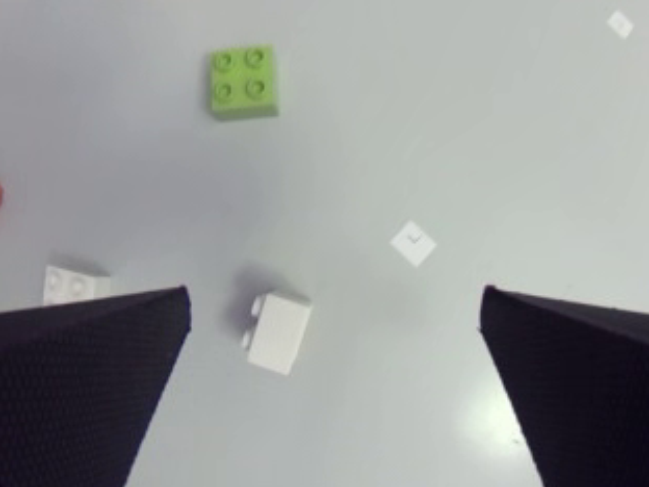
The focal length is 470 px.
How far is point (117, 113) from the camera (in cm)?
24.1
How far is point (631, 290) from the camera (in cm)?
22.6
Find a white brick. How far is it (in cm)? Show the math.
Location: (281, 329)
Endpoints: (250, 323), (302, 339)
Span in the image = √((302 - 250)² + (339 - 323)²) = 54 px
Physical span ≈ 2.3 cm
Depth = focal length · physical span / span in the image = 470 · 2.3 / 54 = 20.0 cm
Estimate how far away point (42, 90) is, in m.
0.244
